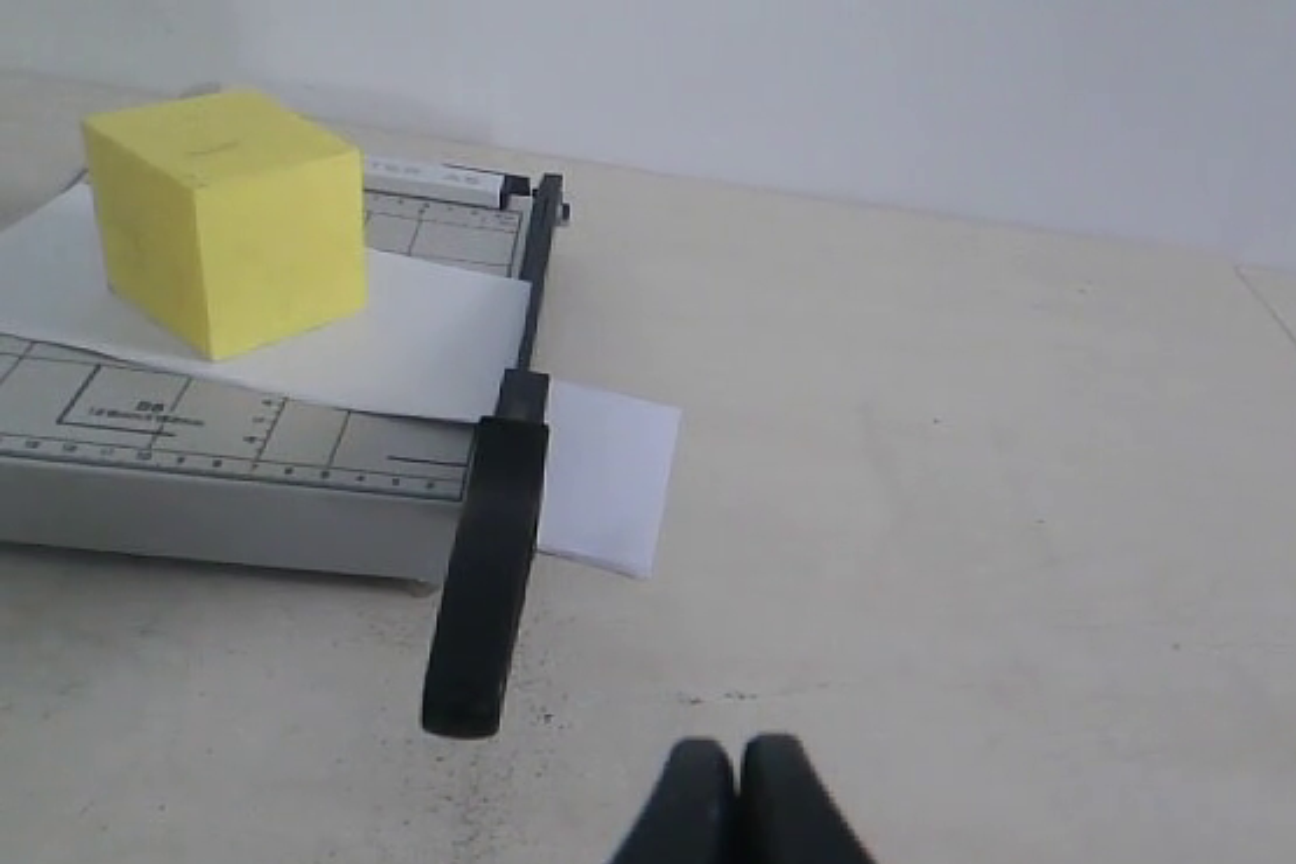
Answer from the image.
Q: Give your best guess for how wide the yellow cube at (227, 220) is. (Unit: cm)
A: My estimate is 8.5 cm.
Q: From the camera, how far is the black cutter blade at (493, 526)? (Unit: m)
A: 0.295 m from the camera.
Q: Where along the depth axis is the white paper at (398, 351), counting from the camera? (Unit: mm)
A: The white paper at (398, 351) sits about 401 mm away.
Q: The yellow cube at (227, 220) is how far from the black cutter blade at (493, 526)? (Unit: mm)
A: Somewhere around 145 mm.
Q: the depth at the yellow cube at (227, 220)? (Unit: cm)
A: Somewhere near 35.5 cm.
